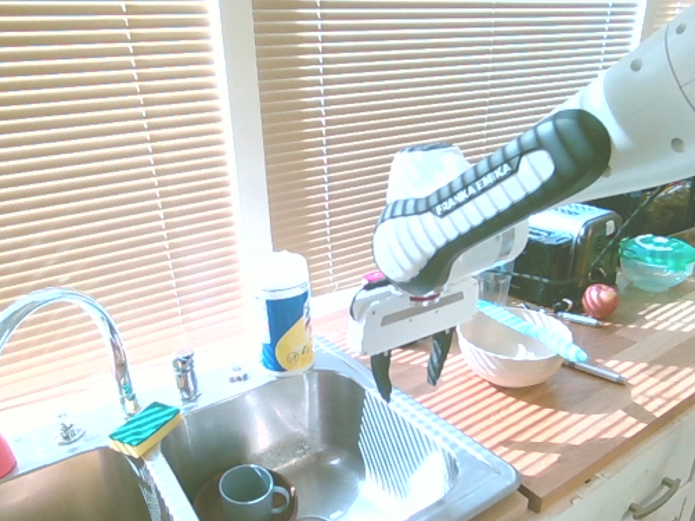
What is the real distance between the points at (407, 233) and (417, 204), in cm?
2.9
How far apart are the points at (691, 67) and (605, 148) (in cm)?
6.7
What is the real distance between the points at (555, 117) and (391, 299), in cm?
31.8
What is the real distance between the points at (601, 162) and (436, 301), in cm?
35.2
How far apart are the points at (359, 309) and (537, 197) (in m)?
0.295
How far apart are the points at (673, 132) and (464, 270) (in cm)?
22.2
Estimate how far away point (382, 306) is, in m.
0.676
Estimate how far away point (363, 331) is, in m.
0.677
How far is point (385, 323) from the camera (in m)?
0.690
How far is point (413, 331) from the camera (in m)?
0.720
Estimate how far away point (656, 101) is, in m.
0.369
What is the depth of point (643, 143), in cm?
38.1
